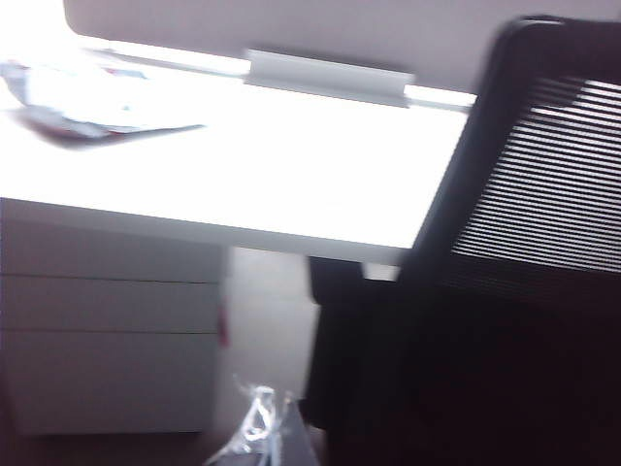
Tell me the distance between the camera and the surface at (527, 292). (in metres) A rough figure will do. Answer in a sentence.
The camera sees the surface at (527, 292) at a depth of 0.43 m.

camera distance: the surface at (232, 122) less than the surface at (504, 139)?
Nope.

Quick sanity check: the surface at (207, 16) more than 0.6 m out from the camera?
Yep.

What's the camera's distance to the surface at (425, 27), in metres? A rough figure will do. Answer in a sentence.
The range from the camera to the surface at (425, 27) is 0.97 m.

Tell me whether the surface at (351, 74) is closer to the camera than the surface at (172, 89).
Nope.

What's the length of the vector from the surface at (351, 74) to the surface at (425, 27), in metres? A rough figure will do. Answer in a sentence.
The distance from the surface at (351, 74) to the surface at (425, 27) is 0.19 m.

